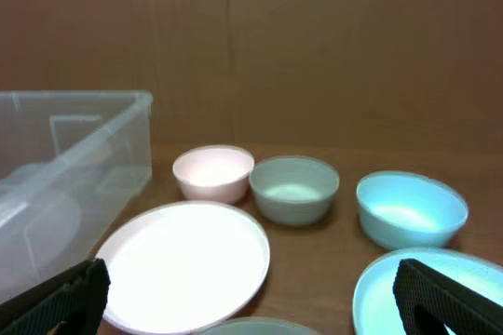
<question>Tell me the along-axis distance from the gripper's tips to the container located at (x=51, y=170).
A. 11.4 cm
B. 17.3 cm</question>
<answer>B</answer>
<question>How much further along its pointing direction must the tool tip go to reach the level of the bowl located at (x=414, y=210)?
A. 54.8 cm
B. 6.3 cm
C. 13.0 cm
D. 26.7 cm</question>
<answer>D</answer>
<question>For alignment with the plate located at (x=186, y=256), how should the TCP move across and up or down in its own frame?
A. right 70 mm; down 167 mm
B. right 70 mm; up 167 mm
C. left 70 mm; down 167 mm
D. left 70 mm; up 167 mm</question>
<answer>C</answer>
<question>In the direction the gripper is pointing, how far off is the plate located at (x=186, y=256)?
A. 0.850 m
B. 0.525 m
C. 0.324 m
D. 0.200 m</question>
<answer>D</answer>
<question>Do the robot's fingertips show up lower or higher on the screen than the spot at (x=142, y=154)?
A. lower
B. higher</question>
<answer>A</answer>
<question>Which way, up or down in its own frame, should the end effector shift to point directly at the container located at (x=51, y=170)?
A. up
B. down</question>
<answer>B</answer>
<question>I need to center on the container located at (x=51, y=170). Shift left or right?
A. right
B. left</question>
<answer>B</answer>
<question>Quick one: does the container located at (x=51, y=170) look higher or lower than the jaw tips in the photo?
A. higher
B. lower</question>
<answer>A</answer>
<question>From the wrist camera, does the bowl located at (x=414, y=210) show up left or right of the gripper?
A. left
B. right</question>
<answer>B</answer>
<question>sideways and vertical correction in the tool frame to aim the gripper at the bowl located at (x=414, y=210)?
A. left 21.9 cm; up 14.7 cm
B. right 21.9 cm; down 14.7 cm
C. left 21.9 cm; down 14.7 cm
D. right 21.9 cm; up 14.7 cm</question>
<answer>B</answer>
